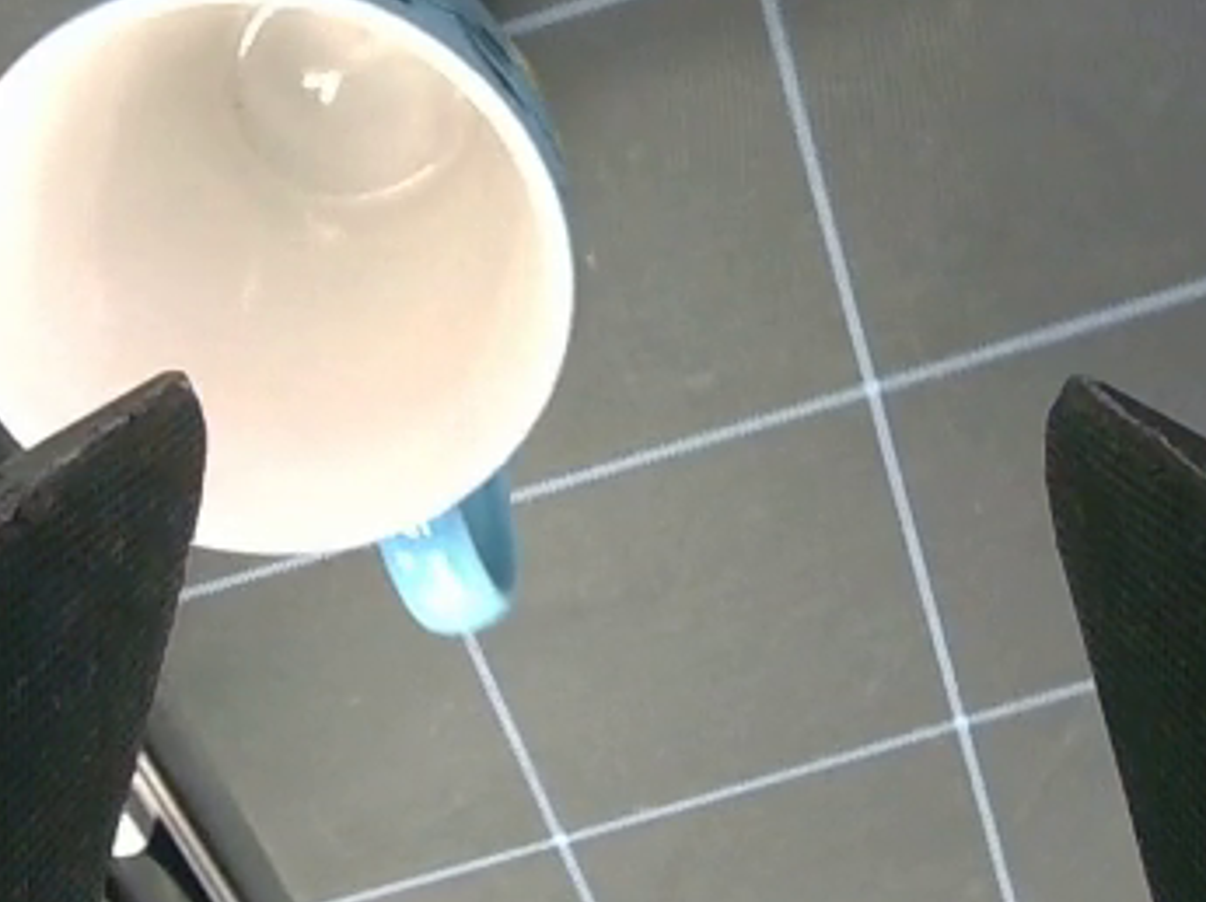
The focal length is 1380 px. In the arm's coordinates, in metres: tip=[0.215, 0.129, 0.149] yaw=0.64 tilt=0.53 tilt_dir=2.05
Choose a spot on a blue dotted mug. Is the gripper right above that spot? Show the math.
Blue dotted mug: pixel (274, 173)
Going straight down, the gripper lands at: (560, 95)
Gap right in the picture ≈ -0.058 m
Gap up in the picture ≈ -0.014 m
Picture right, in the arm's axes = (cos(yaw), sin(yaw)) = (cos(0.64), sin(0.64)) = (0.802, 0.597)
Picture up, in the arm's axes = (-sin(yaw), cos(yaw)) = (-0.597, 0.802)
Move = gap right × picture right + gap up × picture up = -0.058 × (0.802, 0.597) + (-0.014) × (-0.597, 0.802) = (-0.038, -0.046) m
New position = tip + move = (0.215, 0.129) + (-0.038, -0.046) = (0.177, 0.083) m
Distance to move = √((-0.038)² + (-0.046)²) = 0.060 m
Lined up (within 0.02 m)? 0.060 ≥ 0.02, so no
